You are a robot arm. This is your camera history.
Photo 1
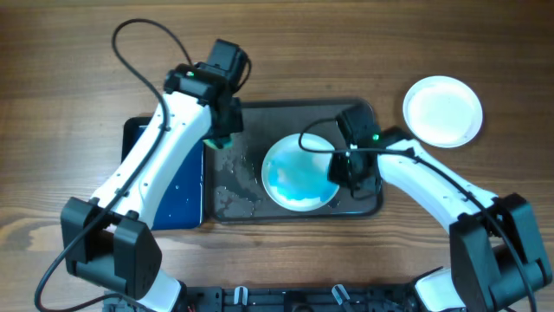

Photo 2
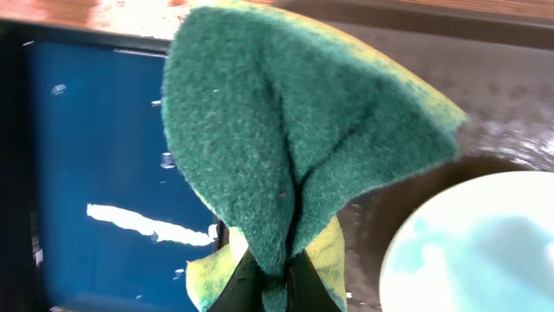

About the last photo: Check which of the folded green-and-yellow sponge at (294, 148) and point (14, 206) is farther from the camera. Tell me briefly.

point (14, 206)

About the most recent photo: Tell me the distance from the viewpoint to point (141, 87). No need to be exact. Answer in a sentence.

The depth is 221 millimeters.

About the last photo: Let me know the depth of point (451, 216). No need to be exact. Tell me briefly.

223 millimeters from the camera.

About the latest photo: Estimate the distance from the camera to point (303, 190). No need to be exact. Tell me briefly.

Depth: 90 millimeters.

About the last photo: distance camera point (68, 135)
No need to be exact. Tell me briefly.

Approximately 236 millimeters.

